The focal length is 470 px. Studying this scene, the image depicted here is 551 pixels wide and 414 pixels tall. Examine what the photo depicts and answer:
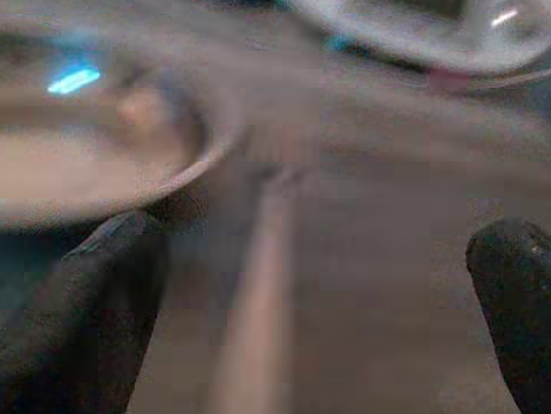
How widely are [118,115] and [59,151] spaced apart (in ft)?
0.09

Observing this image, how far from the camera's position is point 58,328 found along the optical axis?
2.43 inches

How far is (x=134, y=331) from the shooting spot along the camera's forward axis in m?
0.08

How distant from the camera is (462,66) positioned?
14.48 inches

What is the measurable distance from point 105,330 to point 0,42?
0.548 feet

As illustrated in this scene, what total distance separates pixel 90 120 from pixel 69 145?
1.5 centimetres

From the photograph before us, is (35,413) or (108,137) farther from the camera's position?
(108,137)

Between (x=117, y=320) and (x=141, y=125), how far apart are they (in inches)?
5.02

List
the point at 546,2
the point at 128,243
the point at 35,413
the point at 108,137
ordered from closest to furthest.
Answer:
the point at 35,413
the point at 128,243
the point at 108,137
the point at 546,2

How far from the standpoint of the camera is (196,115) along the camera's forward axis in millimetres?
181

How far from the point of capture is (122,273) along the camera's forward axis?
76mm

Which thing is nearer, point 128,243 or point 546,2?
point 128,243

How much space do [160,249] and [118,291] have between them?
0.063 feet

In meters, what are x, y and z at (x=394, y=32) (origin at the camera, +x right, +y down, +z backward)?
(0.096, -0.140, -0.372)

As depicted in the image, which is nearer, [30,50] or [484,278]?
[484,278]

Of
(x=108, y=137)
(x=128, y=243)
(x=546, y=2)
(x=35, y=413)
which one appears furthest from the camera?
(x=546, y=2)

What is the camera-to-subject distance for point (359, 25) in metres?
0.38

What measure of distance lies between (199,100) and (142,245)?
4.34 inches

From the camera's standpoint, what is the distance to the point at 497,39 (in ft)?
1.20

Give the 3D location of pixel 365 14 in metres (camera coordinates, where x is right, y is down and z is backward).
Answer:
(0.073, -0.155, -0.374)

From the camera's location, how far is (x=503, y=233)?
88mm

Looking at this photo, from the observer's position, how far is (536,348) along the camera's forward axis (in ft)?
0.25

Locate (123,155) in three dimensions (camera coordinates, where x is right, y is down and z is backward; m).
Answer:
(-0.058, -0.020, -0.178)
